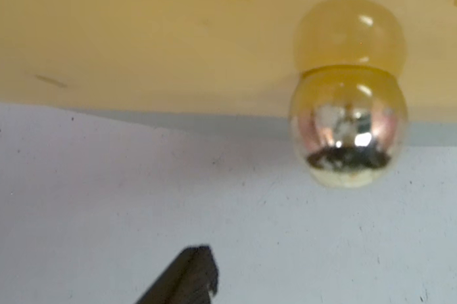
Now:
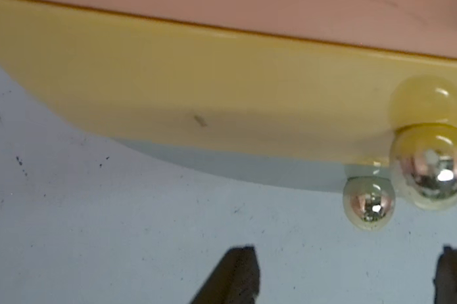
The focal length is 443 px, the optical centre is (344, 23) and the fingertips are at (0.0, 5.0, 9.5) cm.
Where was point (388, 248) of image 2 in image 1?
[384, 200]
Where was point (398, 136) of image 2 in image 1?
[301, 85]
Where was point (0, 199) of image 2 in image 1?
out of view
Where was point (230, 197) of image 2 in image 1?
[207, 148]
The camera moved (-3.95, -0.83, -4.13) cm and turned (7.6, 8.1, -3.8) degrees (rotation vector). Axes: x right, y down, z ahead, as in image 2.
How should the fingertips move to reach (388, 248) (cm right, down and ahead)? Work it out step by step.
In image 1: (384, 200)
Lens distortion: small
Corrected for the turn = (384, 200) rotated by (-7.6, -8.1, 3.8) degrees = (307, 273)
Shift in x = 307 − 388 = -81 px
Pixels from centre = 307 − 344 = -37 px
Depth = (focal length × move right − pixels from centre × move ahead) / shift = (443 × (-3.95) − (-37) × (-4.13)) / (-81) = (-1749.85 − 152.81) / (-81) = -1902.66 / (-81) = 23.5 cm
Right of the camera ≈ 2.3 cm
Down from the camera ≈ 11.2 cm
From the fingertips = (right, down, depth) − fingertips = (2.3, 11.2, 23.5) − (0.0, 5.0, 9.5) = (2.3, 6.2, 14.0) cm
Is that point where the fingertips would close? no
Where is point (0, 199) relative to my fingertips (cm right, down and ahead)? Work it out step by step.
In image 1: out of view, so can't triangulate
Depth ≈ 21.5 cm
Right of the camera ≈ -16.7 cm
Down from the camera ≈ 8.1 cm
From the fingertips = (right, down, depth) − fingertips = (-16.7, 8.1, 21.5) − (0.0, 5.0, 9.5) = (-16.7, 3.1, 12.0) cm
Is that point where the fingertips would close? no
